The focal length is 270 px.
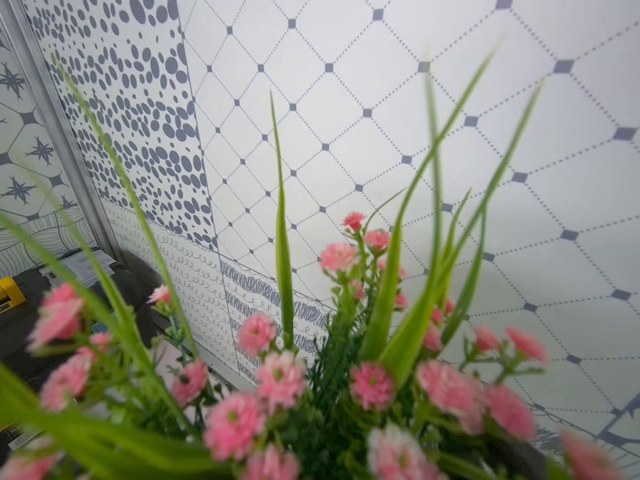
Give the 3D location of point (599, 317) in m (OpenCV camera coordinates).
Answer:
(0.178, 0.046, 0.192)

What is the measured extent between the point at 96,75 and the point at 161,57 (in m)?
0.170

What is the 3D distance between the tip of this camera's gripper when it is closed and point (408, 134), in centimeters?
17.4

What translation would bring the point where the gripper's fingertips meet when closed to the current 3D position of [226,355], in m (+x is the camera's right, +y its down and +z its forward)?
(-0.179, 0.166, 0.428)

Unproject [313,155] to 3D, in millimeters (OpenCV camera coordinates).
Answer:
(-7, -72, 244)

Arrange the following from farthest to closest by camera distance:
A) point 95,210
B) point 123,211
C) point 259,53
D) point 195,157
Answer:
point 95,210 > point 123,211 > point 195,157 > point 259,53

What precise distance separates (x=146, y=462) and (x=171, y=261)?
0.480m

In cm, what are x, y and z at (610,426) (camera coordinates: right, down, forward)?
(20.7, 12.5, 21.7)

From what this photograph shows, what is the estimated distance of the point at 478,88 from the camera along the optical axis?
0.559ft

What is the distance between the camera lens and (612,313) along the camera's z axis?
0.188 metres

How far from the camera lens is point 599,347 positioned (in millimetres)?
199

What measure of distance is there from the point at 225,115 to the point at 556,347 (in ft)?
1.112

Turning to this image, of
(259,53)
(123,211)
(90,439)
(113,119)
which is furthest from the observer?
(123,211)

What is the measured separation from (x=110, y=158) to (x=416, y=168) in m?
0.482

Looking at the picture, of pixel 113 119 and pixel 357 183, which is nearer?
pixel 357 183

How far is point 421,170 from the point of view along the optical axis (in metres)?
0.198

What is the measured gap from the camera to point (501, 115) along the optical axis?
171 millimetres

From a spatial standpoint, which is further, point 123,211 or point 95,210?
point 95,210

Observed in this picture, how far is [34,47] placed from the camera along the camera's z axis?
0.398 metres

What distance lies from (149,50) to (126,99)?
100 mm

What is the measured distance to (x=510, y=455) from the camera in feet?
0.218

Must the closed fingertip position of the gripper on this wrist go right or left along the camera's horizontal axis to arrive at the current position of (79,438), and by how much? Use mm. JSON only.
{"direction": "left", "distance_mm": 48}

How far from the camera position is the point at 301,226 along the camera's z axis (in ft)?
0.936

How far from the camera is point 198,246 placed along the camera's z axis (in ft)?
1.347

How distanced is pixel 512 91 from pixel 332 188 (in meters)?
0.134

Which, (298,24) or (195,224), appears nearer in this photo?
(298,24)

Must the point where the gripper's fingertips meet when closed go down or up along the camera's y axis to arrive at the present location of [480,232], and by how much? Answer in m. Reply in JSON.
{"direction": "up", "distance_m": 0.054}
